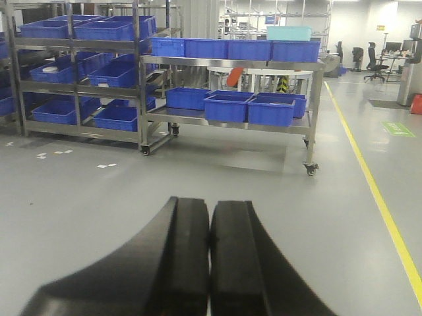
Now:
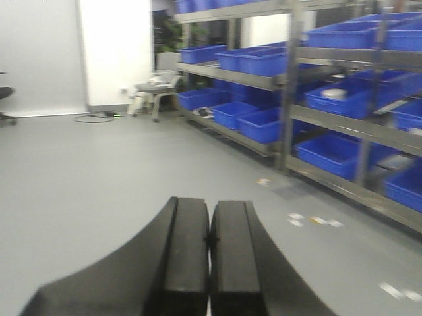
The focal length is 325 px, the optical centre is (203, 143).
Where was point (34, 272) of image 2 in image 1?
[38, 271]
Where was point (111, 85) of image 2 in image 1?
hidden
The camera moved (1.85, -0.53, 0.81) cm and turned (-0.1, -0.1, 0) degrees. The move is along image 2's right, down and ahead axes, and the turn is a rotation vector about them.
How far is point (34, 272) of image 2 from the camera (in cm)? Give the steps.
Same point in image 1: (38, 271)
Lens distortion: small
Corrected for the turn = (38, 271) rotated by (0.1, 0.1, 0) degrees = (39, 270)
Shift in x = 39 - 34 = 5 px, too small to triangulate
Depth by eye ~ 152.2 cm
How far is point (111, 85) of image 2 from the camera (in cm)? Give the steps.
Same point in image 1: hidden, so can't triangulate
Depth by eye ~ 399.4 cm
